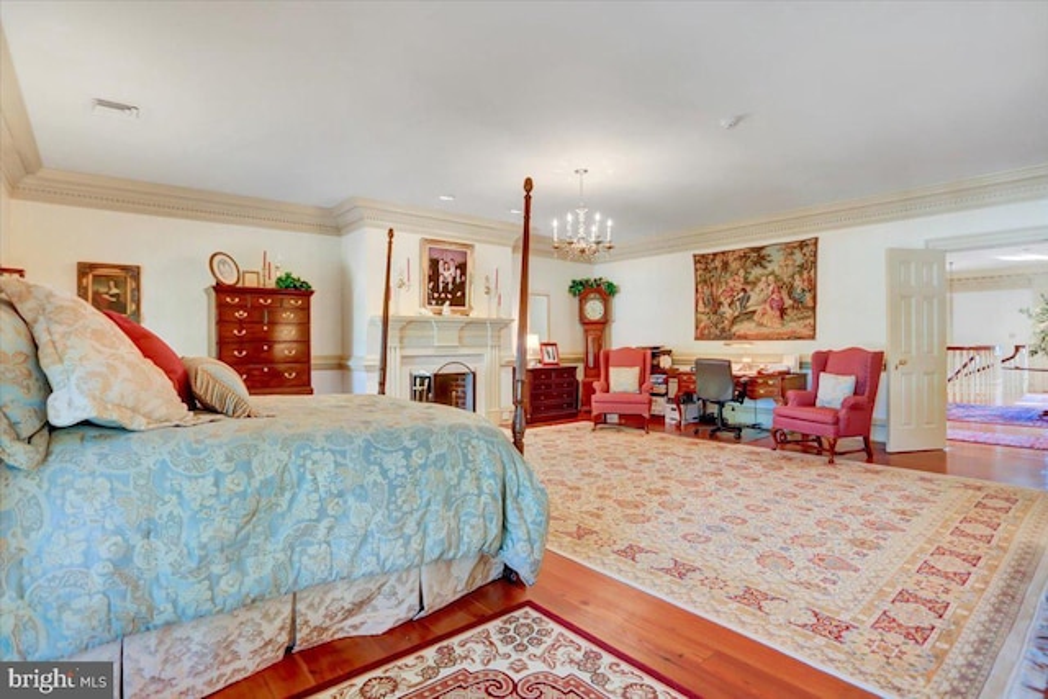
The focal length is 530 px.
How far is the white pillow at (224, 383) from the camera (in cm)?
208.2
